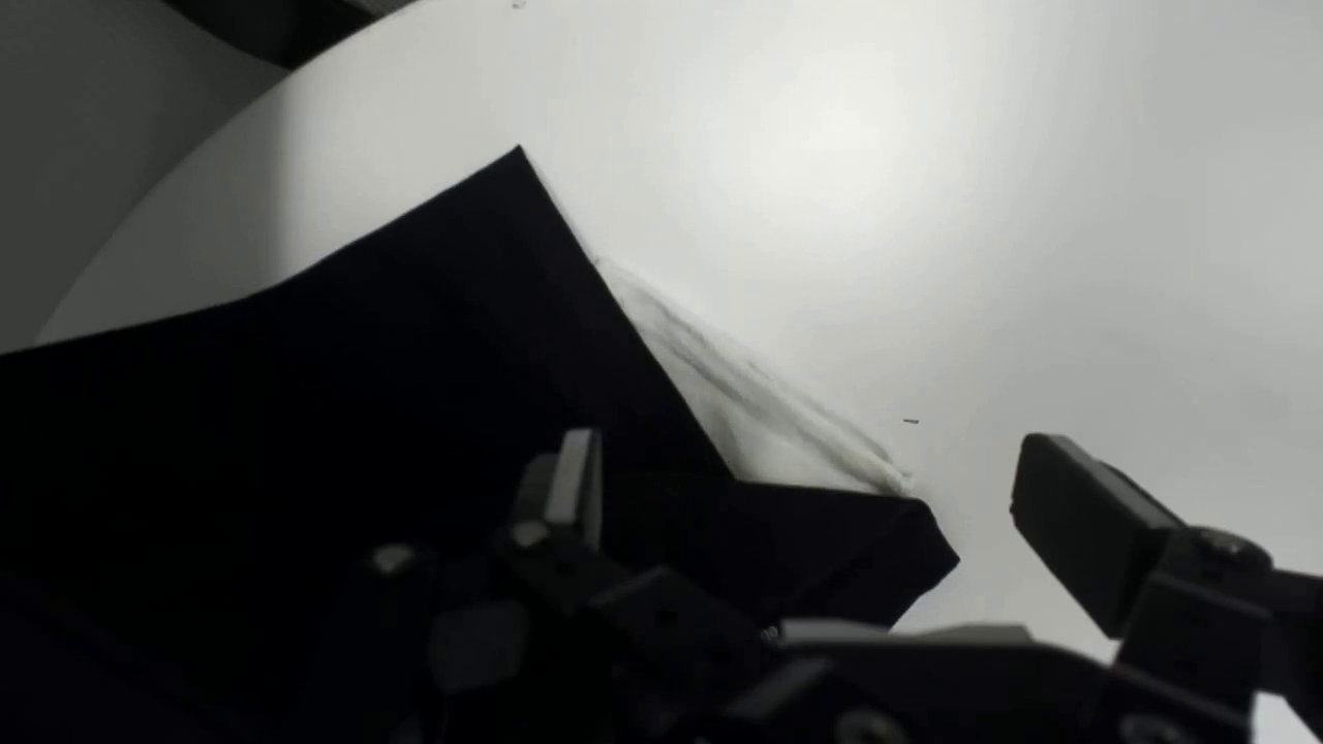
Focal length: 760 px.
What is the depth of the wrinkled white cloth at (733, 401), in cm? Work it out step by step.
True size ≈ 3.4 cm
Edges: (709, 436), (762, 362)
Size in pixels = √((762 − 709)² + (436 − 362)²) = 91 px
Distance from the camera = focal length × true size ÷ size in pixels = 760 × 3.4 ÷ 91 = 28.4 cm
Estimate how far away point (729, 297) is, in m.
0.282
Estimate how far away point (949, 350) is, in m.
0.267
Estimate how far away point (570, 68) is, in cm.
28.8
